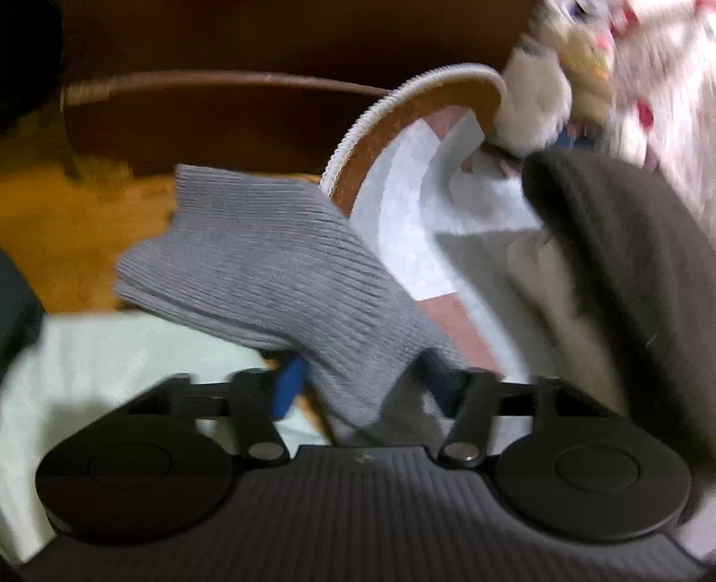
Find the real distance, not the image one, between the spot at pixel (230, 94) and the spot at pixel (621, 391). 303 mm
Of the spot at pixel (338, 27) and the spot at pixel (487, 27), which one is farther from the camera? the spot at pixel (487, 27)
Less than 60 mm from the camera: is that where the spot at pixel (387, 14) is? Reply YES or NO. NO
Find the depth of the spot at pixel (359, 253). 144 mm
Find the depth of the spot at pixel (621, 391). 157 mm
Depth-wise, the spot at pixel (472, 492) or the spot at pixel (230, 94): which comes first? the spot at pixel (472, 492)
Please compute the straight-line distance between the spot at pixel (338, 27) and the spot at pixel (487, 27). 121 mm
